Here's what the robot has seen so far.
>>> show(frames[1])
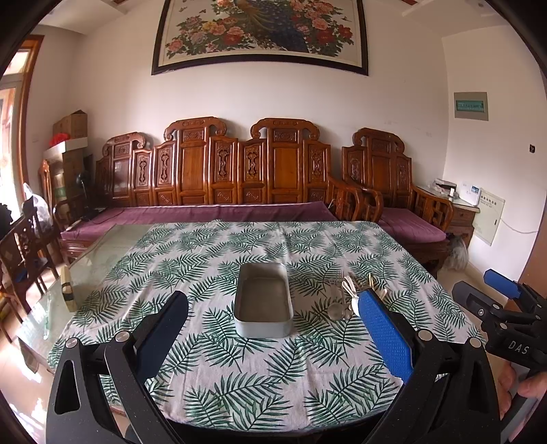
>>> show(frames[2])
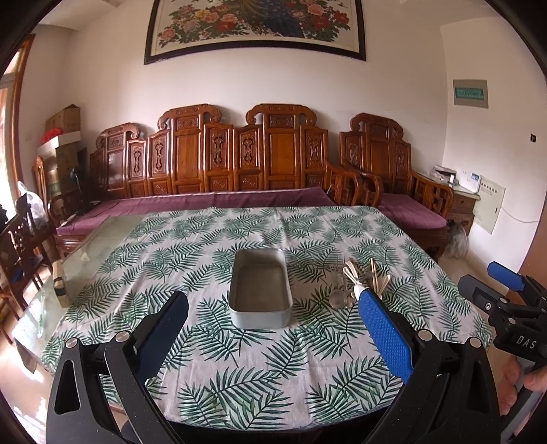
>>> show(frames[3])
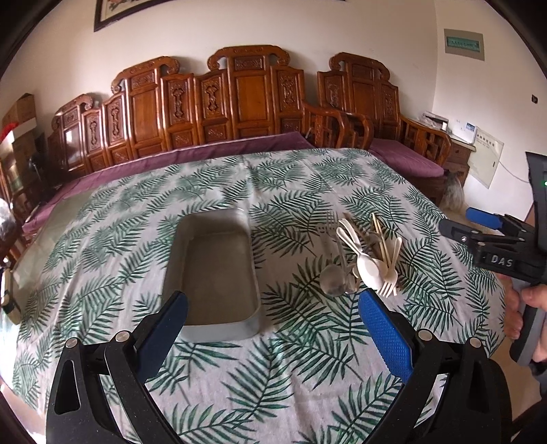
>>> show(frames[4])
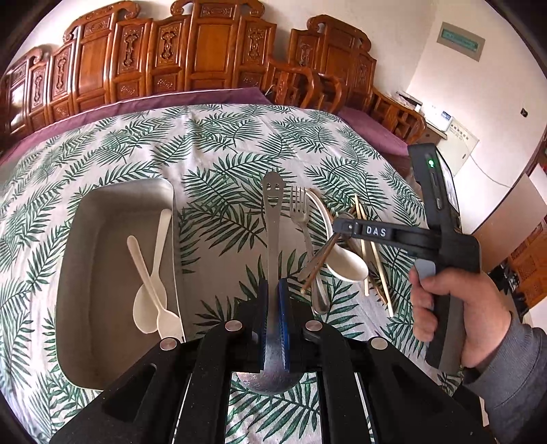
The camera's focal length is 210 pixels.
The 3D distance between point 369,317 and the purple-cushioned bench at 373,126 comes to 1.1 m.
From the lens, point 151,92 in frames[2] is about 1.2 m away.
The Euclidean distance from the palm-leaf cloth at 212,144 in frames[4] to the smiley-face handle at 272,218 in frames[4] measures 0.3 m.
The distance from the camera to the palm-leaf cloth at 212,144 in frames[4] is 0.4 m.
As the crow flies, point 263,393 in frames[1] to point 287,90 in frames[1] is 1.7 m.
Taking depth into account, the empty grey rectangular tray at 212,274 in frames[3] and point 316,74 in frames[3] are 1.4 m apart.
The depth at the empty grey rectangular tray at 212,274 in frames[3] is 0.3 m.
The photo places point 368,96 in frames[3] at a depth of 1.2 m.
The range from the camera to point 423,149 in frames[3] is 1.1 m.
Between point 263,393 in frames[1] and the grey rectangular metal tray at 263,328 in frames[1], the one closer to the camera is point 263,393 in frames[1].
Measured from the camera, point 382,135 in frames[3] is 1.3 m away.
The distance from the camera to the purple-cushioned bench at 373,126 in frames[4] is 1.0 m.
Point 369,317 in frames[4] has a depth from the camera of 0.2 m.
